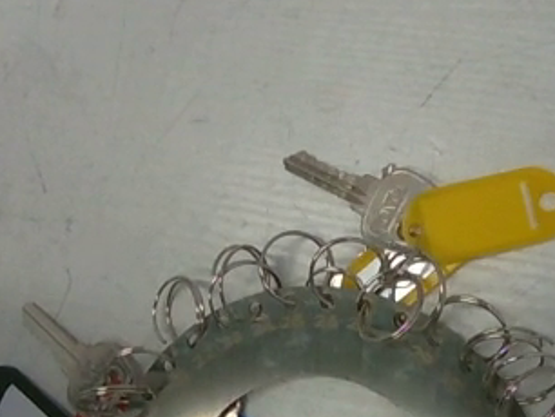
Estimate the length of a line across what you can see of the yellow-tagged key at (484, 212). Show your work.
Real span ≈ 2.1 cm
Edges: (477, 177), (493, 252)
Apparent span = √((493 - 477)² + (252 - 177)²) = 77 px
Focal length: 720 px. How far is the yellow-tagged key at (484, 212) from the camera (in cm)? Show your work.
Depth = focal length × real span / apparent span = 720 × 2.1 / 77 = 19.6 cm
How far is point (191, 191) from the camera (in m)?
0.224
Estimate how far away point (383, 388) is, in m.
0.204
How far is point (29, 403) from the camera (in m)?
0.234
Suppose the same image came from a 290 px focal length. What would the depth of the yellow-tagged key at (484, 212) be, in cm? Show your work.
Depth = focal length × real span / apparent span = 290 × 2.1 / 77 = 7.9 cm
